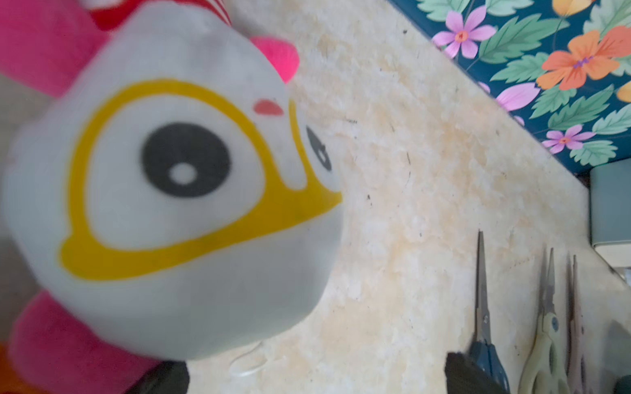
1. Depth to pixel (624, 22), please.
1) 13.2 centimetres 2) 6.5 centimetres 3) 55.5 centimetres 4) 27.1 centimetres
4
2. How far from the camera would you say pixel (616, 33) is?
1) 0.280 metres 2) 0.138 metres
1
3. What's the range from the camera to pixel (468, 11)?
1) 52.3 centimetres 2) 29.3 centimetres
2
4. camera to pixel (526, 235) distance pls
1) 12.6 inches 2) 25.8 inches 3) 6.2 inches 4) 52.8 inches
1
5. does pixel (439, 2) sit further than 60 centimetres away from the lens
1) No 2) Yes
1
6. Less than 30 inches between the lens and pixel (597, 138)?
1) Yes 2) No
1
